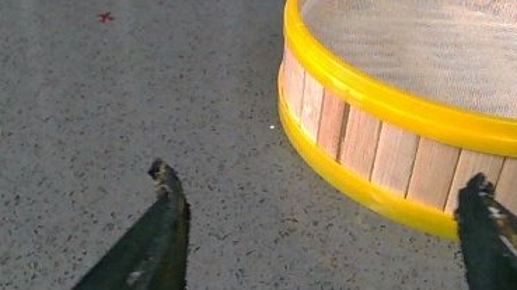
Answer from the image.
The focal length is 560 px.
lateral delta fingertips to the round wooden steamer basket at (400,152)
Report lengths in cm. right: 5.1 centimetres
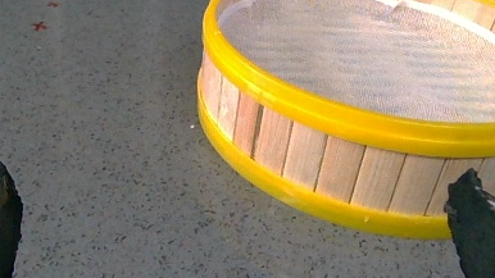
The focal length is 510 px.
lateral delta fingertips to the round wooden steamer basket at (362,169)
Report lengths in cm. right: 7.5 centimetres
